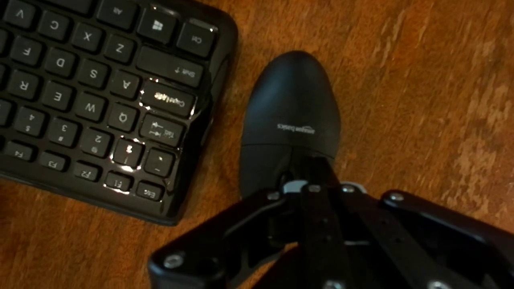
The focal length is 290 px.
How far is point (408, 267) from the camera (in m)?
0.075
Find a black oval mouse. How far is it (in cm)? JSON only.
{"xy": [292, 96], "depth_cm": 17.1}
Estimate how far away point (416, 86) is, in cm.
20.5
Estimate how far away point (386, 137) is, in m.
0.207
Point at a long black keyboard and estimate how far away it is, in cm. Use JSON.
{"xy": [100, 84], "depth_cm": 17.0}
